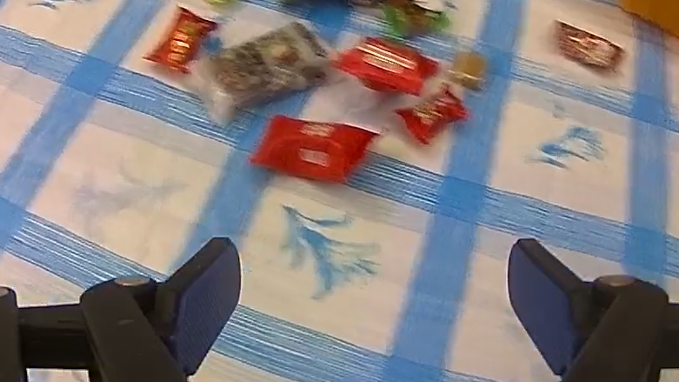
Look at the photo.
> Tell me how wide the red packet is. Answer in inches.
1.3 inches
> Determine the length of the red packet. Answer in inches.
2.3 inches
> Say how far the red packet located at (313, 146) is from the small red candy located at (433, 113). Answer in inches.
3.0 inches
